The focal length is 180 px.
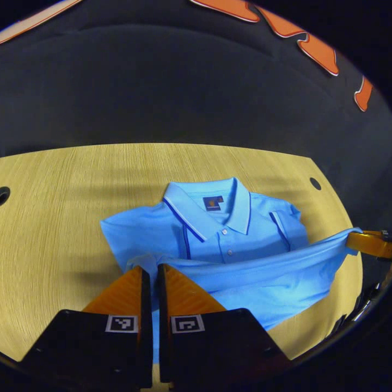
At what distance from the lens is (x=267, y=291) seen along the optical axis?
20.7 cm

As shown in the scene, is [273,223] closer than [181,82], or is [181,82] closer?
[181,82]

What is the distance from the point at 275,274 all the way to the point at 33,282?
335 mm

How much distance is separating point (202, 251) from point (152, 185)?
0.521 ft

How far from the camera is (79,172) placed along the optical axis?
0.278m

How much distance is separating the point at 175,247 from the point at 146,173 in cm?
16.9

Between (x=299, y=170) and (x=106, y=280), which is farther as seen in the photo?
(x=299, y=170)

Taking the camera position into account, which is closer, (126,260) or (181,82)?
(126,260)

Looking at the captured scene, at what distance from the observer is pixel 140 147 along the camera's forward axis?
1.217 feet

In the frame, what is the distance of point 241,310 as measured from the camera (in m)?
0.071

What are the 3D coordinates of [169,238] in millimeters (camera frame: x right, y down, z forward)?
(-38, 72, 250)

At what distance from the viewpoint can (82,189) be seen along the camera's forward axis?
256mm

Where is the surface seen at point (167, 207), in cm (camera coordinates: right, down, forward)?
(-4.5, 2.1, 28.1)

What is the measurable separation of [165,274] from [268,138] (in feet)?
1.629

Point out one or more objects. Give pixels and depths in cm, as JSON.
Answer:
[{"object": "light blue polo shirt", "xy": [240, 239], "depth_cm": 28.1}, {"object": "wooden desk", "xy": [33, 239], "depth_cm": 16.7}]

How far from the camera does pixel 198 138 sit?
41.1cm

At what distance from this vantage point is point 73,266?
0.171 meters

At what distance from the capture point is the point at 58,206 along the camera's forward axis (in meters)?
0.220
